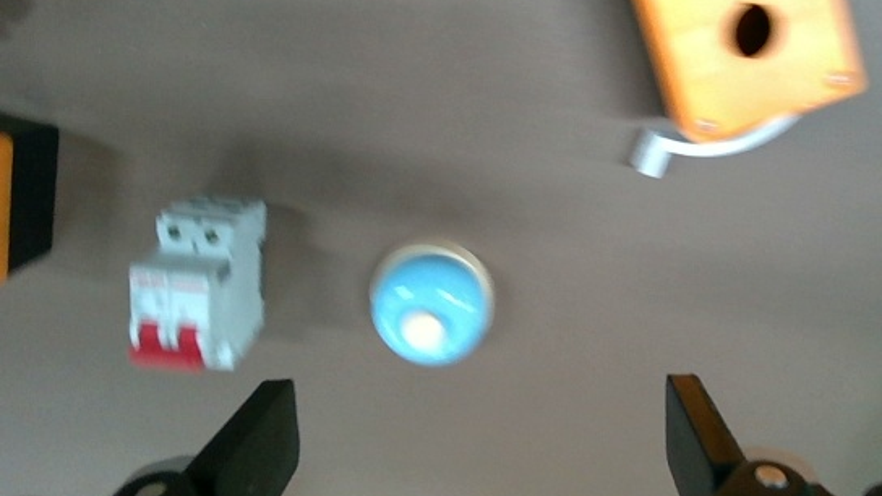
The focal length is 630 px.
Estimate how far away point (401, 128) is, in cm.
32.3
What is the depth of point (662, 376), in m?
0.36
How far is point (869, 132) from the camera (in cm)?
32.6
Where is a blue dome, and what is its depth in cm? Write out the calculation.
Position in the image: (432, 305)
Endpoints: (432, 240), (432, 365)
Size in pixels = 365 - 240 = 125 px
True size: about 6.3 cm
Distance = focal length * true size / size in pixels = 630 * 6.3 / 125 = 31.8 cm
